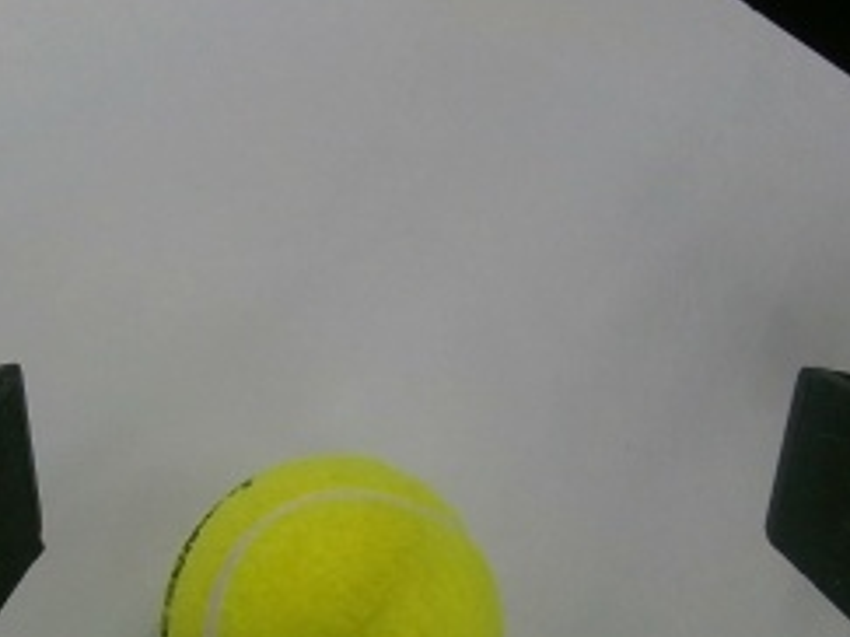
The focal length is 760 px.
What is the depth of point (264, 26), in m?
0.28
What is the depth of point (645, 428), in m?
0.24
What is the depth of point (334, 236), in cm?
24.1
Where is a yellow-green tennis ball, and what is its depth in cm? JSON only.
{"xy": [334, 610], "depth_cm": 12.2}
